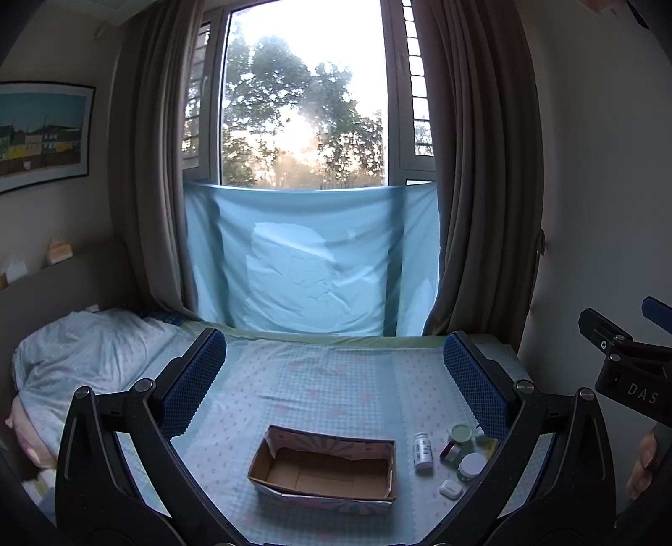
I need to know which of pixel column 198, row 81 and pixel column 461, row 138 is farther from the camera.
Pixel column 198, row 81.
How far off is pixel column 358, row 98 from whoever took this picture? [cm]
104.9 cm.
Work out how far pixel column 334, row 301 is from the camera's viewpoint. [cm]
134.2 cm.
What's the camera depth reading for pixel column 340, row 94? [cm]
105.1 cm.
